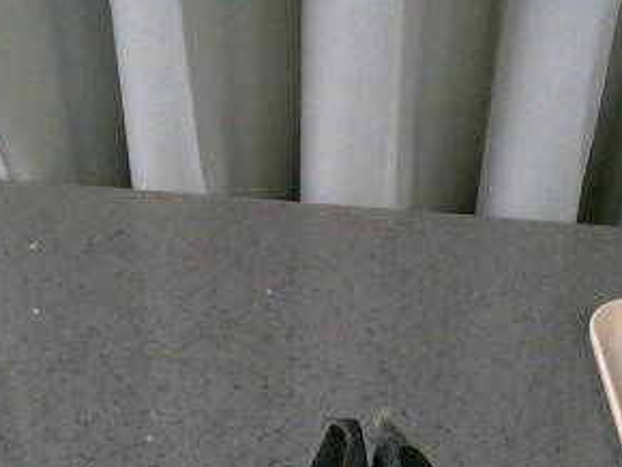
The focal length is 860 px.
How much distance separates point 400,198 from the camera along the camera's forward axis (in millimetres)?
626

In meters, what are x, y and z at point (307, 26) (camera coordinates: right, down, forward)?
(-0.002, -0.136, 0.570)

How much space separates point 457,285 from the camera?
54.8cm

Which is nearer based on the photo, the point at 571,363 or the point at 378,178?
the point at 571,363

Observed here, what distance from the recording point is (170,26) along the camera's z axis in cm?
55.5

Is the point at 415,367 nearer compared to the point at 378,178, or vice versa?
the point at 415,367

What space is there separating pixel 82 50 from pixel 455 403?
369mm

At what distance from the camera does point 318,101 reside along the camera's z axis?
593mm

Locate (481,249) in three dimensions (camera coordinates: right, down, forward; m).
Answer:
(0.116, 0.011, 0.589)

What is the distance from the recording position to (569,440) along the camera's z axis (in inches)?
16.91

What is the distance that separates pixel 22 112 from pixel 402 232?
0.943ft

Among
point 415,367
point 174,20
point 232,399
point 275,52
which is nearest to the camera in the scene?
point 232,399

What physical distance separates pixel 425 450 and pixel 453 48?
0.937 feet

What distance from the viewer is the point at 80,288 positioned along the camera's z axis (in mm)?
531

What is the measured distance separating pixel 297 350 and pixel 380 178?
177mm

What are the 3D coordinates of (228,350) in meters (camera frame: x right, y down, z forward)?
(-0.047, 0.066, 0.483)

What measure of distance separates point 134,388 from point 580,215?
377 mm

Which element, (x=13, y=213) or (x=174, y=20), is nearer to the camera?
(x=174, y=20)

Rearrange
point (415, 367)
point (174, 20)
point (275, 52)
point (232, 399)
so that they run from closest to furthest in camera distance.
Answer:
point (232, 399)
point (415, 367)
point (174, 20)
point (275, 52)

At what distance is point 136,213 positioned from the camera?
615 mm

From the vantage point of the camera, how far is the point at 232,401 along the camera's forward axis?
0.445 meters

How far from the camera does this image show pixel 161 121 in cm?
60.3

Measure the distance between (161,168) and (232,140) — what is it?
0.056 meters
